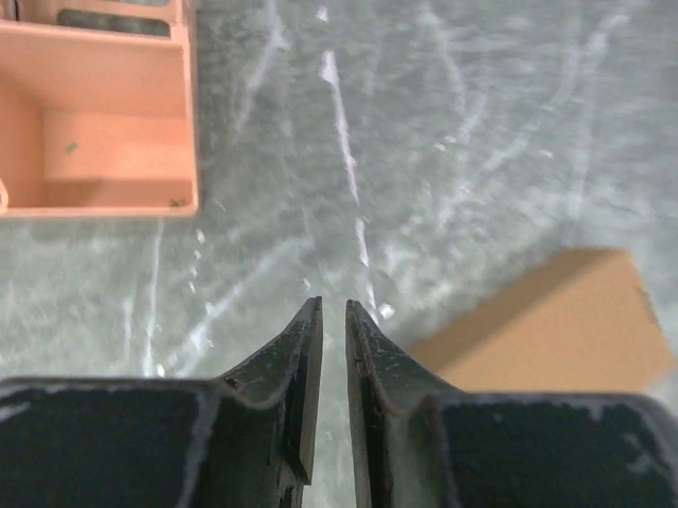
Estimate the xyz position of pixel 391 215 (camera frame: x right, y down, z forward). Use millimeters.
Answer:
(36, -28, 282)

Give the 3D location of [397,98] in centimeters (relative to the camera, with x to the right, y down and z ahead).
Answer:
(4.1, -10.8, 28.4)

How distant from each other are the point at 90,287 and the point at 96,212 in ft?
0.186

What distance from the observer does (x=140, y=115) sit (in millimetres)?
236

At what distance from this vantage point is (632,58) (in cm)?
34.4

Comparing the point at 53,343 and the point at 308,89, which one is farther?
the point at 308,89

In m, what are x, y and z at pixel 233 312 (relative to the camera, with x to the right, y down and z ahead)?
(-0.063, 0.034, 0.253)

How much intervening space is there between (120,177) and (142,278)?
59 millimetres

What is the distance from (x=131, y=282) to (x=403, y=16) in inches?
9.82

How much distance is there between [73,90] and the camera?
0.649 feet

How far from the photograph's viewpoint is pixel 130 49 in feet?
0.527

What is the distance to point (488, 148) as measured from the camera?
0.996ft

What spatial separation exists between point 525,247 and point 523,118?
9.8 cm

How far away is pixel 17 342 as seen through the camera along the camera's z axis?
22.1 cm

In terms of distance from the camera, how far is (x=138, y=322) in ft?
0.780

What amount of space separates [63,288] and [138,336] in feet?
0.157

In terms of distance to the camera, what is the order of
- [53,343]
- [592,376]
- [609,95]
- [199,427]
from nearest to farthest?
[199,427] → [53,343] → [592,376] → [609,95]

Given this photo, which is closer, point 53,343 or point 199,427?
point 199,427

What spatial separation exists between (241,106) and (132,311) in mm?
139

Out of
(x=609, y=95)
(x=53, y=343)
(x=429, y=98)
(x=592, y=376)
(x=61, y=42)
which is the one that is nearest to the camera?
(x=61, y=42)

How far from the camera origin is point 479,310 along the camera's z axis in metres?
0.291

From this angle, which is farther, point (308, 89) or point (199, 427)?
point (308, 89)

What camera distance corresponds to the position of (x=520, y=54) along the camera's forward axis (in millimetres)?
313
